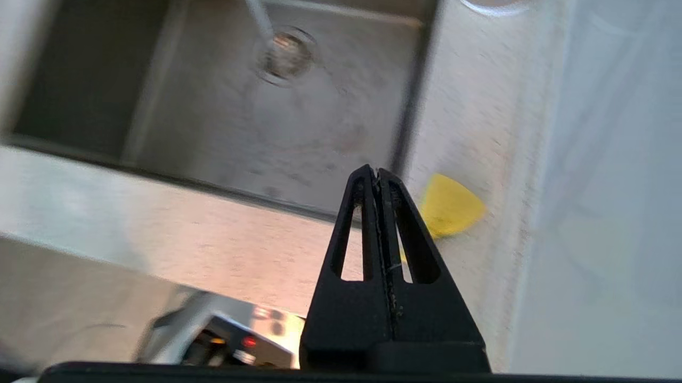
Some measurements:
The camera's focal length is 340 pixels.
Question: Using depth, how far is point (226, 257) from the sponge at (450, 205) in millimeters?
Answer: 247 mm

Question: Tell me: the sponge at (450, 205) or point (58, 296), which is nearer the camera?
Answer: the sponge at (450, 205)

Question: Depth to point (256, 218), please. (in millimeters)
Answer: 380 mm

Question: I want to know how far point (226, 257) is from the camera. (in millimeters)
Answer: 377 mm

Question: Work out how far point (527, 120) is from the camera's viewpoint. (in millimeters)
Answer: 352 mm

